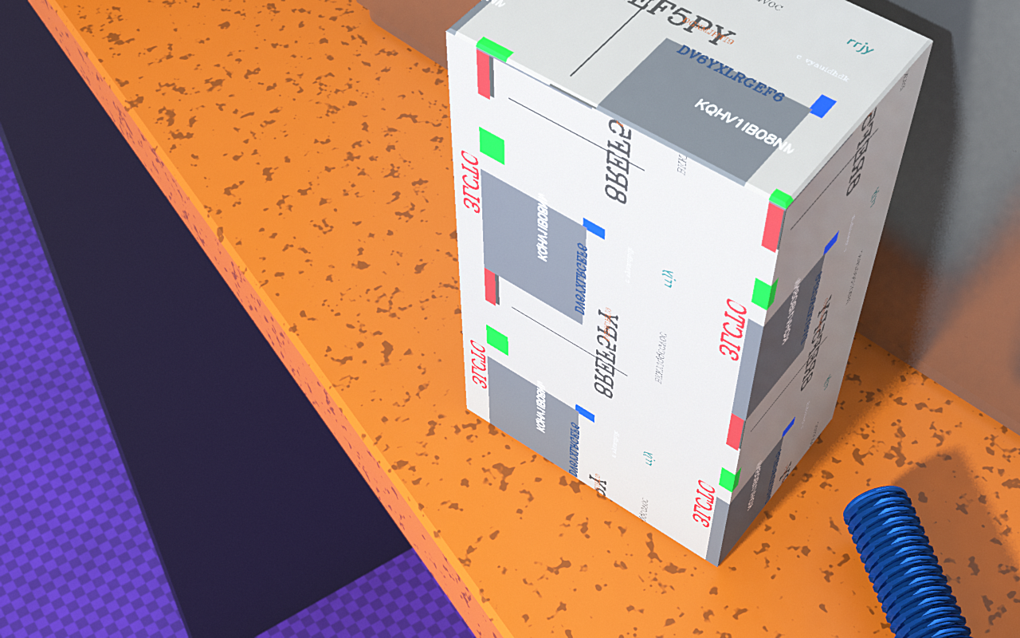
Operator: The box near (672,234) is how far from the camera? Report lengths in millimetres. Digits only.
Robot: 368
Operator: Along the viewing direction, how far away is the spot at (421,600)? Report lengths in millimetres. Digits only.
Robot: 1408
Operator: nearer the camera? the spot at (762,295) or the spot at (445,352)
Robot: spot at (762,295)
